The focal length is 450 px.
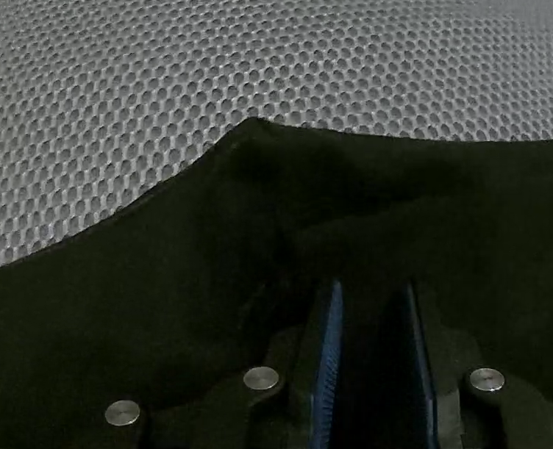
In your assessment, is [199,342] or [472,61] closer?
[199,342]

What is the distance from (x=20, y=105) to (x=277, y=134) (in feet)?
0.33

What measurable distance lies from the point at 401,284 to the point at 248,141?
0.205 ft

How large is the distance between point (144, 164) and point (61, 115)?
0.134 feet

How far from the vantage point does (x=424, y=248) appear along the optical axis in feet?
0.43

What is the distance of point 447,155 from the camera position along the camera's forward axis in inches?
5.58

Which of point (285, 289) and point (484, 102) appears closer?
point (285, 289)

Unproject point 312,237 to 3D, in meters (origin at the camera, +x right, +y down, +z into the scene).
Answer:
(0.010, 0.004, 0.132)

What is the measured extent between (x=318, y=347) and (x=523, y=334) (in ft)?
0.25

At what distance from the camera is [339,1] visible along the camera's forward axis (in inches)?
7.08

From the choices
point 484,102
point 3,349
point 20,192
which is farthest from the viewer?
point 484,102

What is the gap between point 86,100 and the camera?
0.15 metres

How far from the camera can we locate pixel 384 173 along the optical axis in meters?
0.14

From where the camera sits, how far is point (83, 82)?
0.15 m

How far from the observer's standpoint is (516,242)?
133 mm

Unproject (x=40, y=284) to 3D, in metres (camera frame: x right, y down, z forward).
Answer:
(-0.072, 0.019, 0.124)

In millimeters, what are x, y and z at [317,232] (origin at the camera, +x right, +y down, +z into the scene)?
(12, 2, 133)

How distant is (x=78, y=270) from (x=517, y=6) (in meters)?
0.23

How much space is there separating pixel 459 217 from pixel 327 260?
4.5 centimetres

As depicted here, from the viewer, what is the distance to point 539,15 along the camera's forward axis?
19.0cm

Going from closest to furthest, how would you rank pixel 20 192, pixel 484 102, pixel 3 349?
1. pixel 3 349
2. pixel 20 192
3. pixel 484 102

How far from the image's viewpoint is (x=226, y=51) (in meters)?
0.16

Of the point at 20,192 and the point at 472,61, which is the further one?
the point at 472,61
